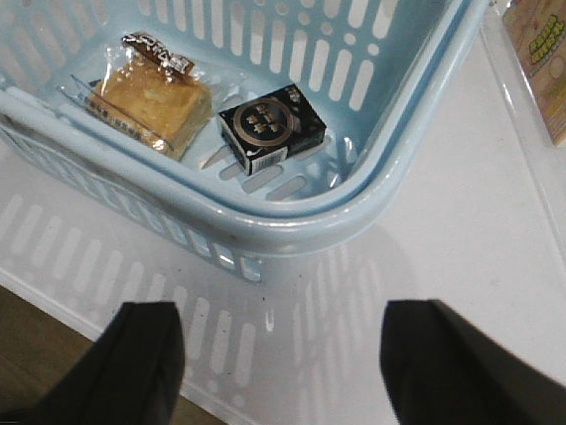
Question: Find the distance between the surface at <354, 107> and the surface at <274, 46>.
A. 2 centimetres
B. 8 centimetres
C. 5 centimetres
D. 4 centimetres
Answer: B.

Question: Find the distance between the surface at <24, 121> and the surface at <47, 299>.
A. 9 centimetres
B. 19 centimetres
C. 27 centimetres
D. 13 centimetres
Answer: B.

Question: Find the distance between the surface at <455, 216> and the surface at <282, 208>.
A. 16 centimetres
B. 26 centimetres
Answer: B.

